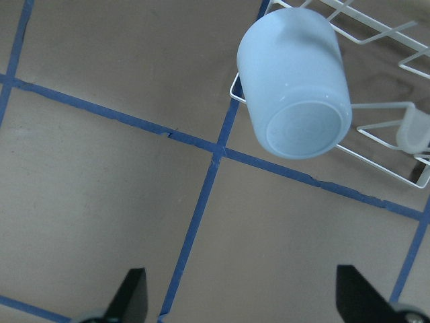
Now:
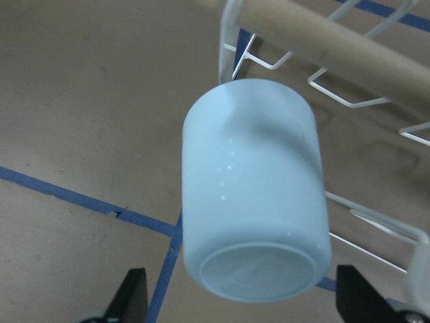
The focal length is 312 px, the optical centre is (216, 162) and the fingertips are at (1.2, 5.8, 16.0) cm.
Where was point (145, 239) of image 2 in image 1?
[192, 155]
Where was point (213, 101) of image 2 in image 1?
[267, 23]
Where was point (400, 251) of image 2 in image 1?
[396, 162]
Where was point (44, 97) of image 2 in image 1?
[105, 37]
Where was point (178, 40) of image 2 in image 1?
out of view
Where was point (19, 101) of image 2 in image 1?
[84, 40]
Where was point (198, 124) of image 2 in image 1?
[256, 40]
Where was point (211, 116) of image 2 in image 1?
[266, 33]
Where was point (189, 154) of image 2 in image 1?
[251, 61]
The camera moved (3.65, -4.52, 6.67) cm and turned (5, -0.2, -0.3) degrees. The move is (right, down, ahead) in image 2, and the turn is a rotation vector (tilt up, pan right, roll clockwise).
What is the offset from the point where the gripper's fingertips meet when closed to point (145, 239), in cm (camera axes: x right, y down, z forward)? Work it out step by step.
Same point in image 1: (192, 155)
Lens distortion: small
With the camera's turn undone = (192, 155) rotated by (-5, 0.2, 0.3) degrees = (193, 182)
Disparity in y = 182 − 239 = -57 px
Pixels from centre = 182 − 162 = 20 px
Depth = (focal length × move down − pixels from centre × move ahead) ÷ disparity = (312 × (-4.52) − 20 × 6.67) ÷ (-57) = (-1410.24 − 133.4) ÷ (-57) = -1543.64 ÷ (-57) = 27.1 cm
Right of the camera = (x − centre x) × depth ÷ focal length = (145 − 216) × 27.1 ÷ 312 = -6.2 cm
Down from the camera = (y − centre y) × depth ÷ focal length = (239 − 162) × 27.1 ÷ 312 = 6.7 cm
Offset = (right, down, depth) − fingertips = (-6.2, 6.7, 27.1) − (1.2, 5.8, 16.0) = (-7.4, 0.9, 11.1) cm
Is that point where the fingertips would close? no
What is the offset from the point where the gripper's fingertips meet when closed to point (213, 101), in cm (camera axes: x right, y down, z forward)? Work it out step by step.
Same point in image 1: (267, 23)
Lens distortion: small
With the camera's turn undone = (267, 23) rotated by (-5, 0.2, 0.3) degrees = (267, 55)
Disparity in x = 267 − 213 = 54 px
Pixels from centre = 267 − 216 = 51 px
Depth = (focal length × move right − pixels from centre × move ahead) ÷ disparity = (312 × 3.65 − 51 × 6.67) ÷ 54 = (1138.8 − 340.17) ÷ 54 = 798.63 ÷ 54 = 14.8 cm
Right of the camera = (x − centre x) × depth ÷ focal length = (213 − 216) × 14.8 ÷ 312 = -0.1 cm
Down from the camera = (y − centre y) × depth ÷ focal length = (101 − 162) × 14.8 ÷ 312 = -2.9 cm
Offset = (right, down, depth) − fingertips = (-0.1, -2.9, 14.8) − (1.2, 5.8, 16.0) = (-1.3, -8.7, -1.2) cm
Is that point where the fingertips would close? no
